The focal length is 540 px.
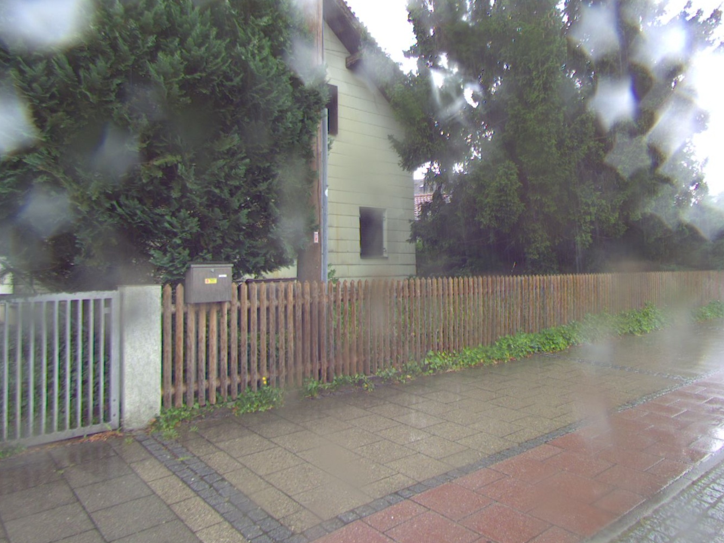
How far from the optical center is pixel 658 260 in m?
12.9

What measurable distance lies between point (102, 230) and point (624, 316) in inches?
333

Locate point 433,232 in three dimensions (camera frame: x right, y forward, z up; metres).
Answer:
(1.54, 11.55, 0.81)

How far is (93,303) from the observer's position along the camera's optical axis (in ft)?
14.9

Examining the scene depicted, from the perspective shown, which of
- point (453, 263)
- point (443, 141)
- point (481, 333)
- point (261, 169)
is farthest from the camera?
point (453, 263)

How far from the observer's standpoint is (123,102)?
4.05 m

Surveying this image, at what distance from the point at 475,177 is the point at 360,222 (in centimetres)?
392

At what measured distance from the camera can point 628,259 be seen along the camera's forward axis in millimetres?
12461

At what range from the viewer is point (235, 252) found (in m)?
5.12

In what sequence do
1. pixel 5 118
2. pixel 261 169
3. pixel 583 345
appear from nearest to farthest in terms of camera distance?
pixel 5 118 → pixel 261 169 → pixel 583 345

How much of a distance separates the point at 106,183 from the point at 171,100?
81 cm

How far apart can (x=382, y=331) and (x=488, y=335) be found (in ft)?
4.60

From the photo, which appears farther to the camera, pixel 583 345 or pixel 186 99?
pixel 583 345

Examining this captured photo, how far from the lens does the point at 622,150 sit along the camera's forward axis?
9627 mm

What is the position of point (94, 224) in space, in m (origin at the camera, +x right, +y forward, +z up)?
(-2.12, 4.33, 0.36)

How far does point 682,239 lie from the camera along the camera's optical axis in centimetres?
1262

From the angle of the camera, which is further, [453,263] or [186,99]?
[453,263]

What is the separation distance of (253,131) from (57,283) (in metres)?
2.15

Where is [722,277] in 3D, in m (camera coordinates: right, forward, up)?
(8.79, 13.00, -0.14)

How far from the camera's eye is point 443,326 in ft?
22.7

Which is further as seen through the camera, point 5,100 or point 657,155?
point 657,155

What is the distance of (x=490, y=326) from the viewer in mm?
7185

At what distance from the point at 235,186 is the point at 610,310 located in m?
7.17
